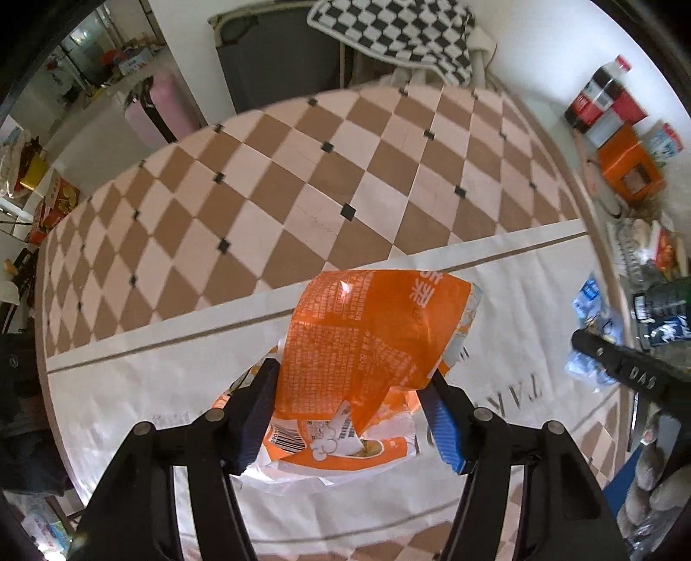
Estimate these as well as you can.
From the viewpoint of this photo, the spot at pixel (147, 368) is 8.2 in away.
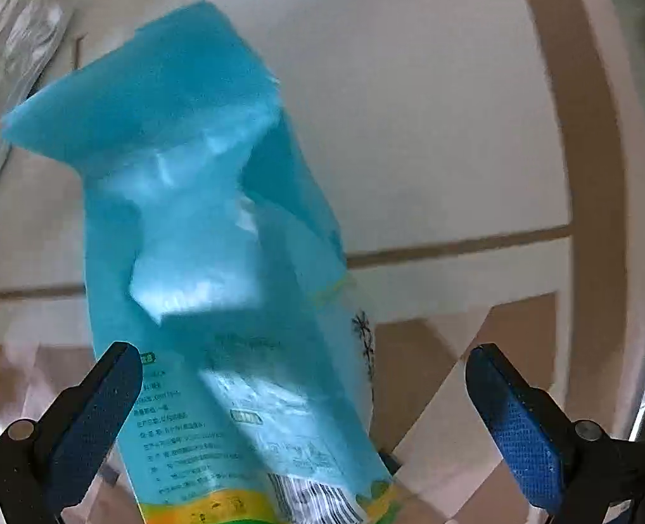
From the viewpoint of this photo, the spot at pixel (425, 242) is 4.8 in away.
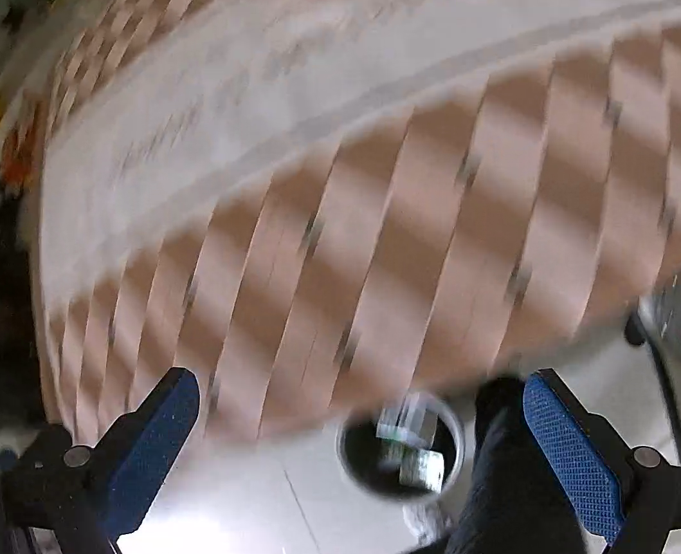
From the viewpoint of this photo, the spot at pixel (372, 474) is 29.3 in away.
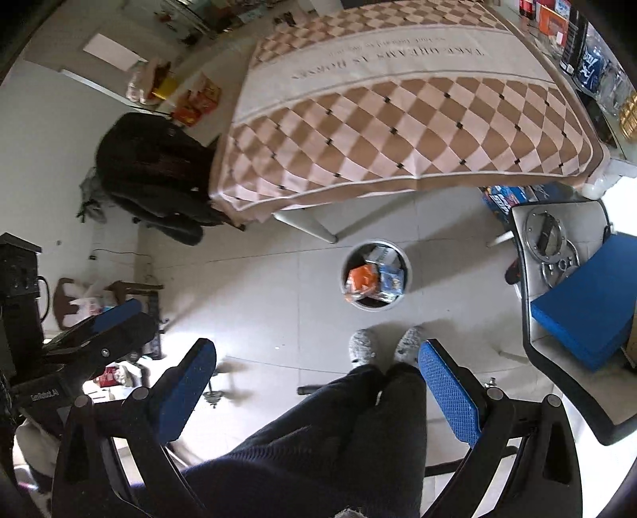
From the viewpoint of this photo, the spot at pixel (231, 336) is 53.6 in away.
